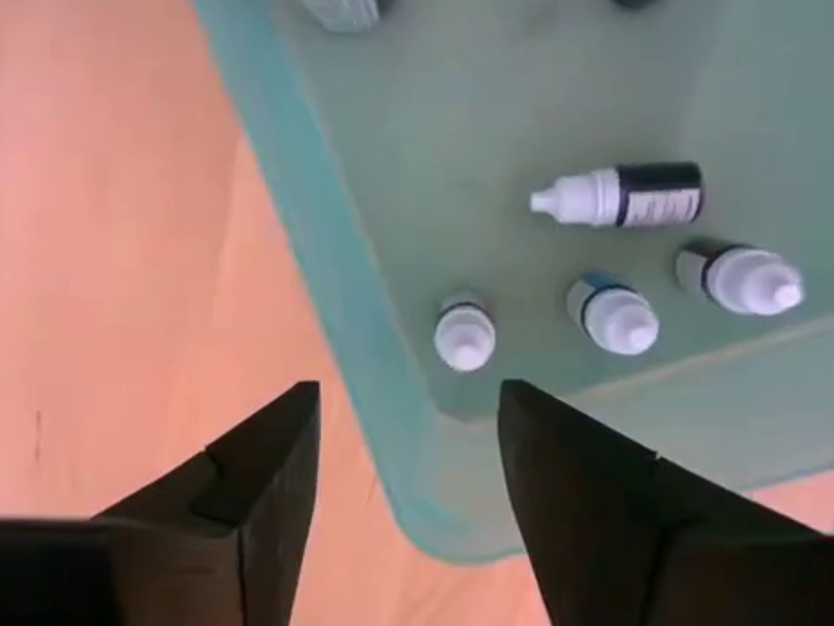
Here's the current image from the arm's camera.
<question>Any idea how wide the tiny whitish food coloring bottle at <736, 275> is?</question>
<answer>0.7 inches</answer>
<question>camera to the tiny whitish food coloring bottle at <736, 275> distance pls</question>
<answer>6.0 inches</answer>
